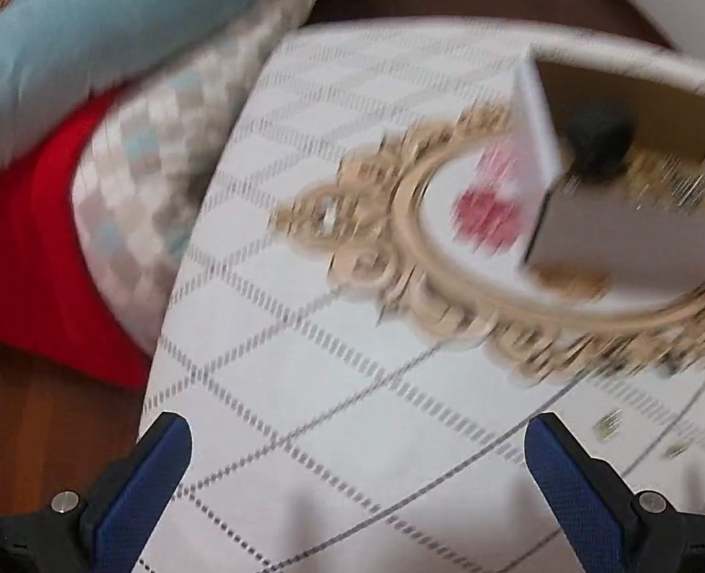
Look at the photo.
The spot at pixel [58, 483] — depth? [inches]
Answer: 25.2 inches
The spot at pixel [420, 62] is how far from the camera? [inches]
Answer: 12.5 inches
How far away does the spot at pixel [603, 465] sit from the point where this was shot? [inches]
Answer: 2.9 inches
How far into the scene is the spot at pixel [421, 99], counting from the camera? [inches]
Answer: 11.5 inches
Which one is closer up, the spot at pixel [175, 124] or the spot at pixel [426, 459]?
Answer: the spot at pixel [426, 459]
Depth to the spot at pixel [185, 384], please. [inches]
Answer: 8.4 inches
